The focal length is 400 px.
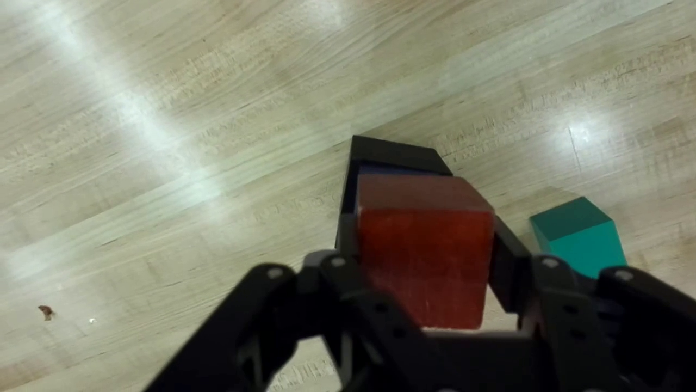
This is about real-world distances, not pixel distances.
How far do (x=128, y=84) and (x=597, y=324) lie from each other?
340 millimetres

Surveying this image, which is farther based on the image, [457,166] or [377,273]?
[457,166]

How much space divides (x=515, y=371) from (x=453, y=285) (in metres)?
0.07

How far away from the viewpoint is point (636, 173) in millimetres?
313

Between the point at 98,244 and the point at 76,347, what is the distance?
12.9cm

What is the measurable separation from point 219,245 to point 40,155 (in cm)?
16.6

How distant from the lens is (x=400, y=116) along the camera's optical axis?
1.014 feet

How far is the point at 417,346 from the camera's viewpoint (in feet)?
0.27

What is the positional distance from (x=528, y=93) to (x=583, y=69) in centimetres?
4.0

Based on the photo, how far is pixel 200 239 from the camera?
1.167 ft

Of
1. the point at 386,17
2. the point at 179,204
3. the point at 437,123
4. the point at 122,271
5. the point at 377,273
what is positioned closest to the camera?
the point at 377,273

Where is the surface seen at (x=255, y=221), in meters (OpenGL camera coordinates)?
(-0.081, -0.022, -0.347)

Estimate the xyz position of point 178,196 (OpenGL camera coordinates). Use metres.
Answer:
(-0.146, -0.001, -0.343)

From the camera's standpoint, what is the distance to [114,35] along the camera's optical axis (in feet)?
0.99

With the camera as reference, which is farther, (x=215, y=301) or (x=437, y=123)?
(x=215, y=301)

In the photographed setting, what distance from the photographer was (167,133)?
12.77 inches

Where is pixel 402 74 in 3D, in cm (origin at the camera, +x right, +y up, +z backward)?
(4.0, 9.1, -29.9)

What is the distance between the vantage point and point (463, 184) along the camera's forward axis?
176mm

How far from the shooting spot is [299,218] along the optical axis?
1.125 feet

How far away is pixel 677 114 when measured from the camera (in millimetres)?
296

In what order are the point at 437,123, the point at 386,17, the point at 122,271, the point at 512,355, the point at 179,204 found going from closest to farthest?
the point at 512,355
the point at 386,17
the point at 437,123
the point at 179,204
the point at 122,271

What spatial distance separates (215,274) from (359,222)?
26.1 cm

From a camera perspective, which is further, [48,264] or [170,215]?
[48,264]
